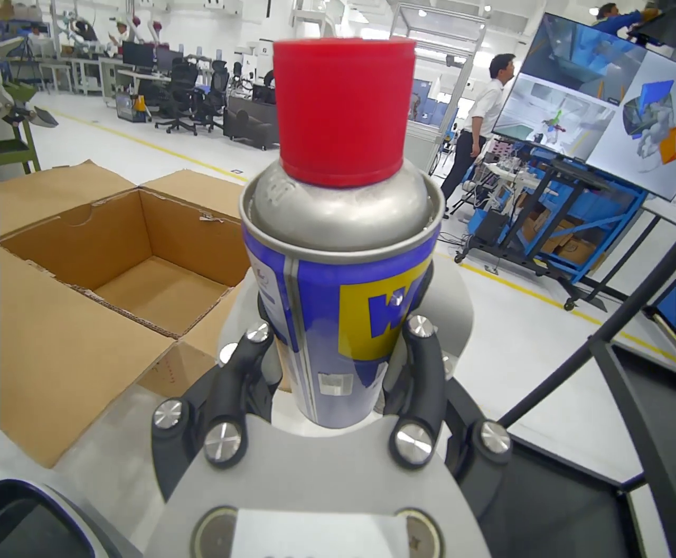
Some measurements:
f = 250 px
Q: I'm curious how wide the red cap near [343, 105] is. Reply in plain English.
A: The red cap near [343, 105] is approximately 3.3 centimetres in width.
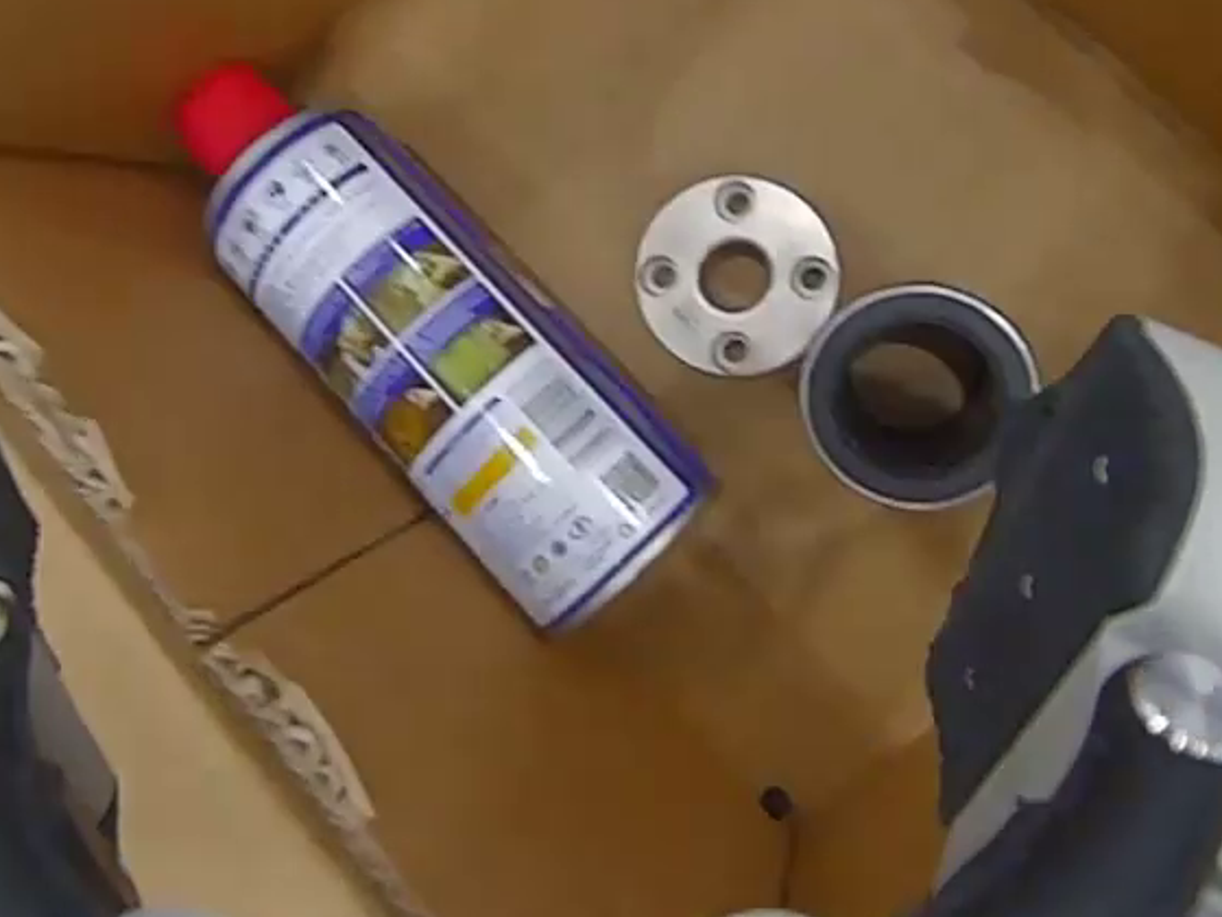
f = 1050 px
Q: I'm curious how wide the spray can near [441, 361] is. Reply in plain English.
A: The spray can near [441, 361] is approximately 6.0 centimetres in width.
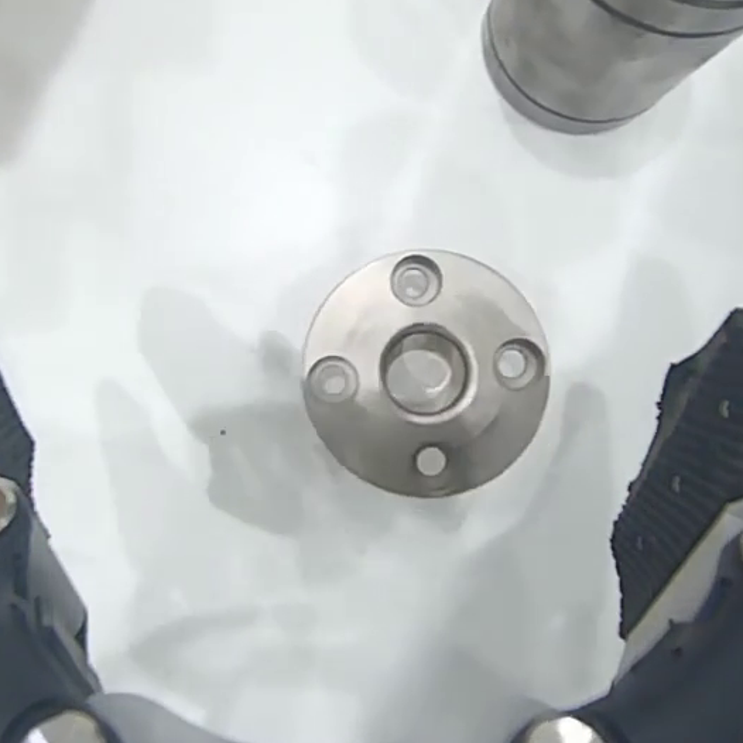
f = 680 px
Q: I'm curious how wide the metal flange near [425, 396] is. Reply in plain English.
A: The metal flange near [425, 396] is approximately 5.6 centimetres in width.
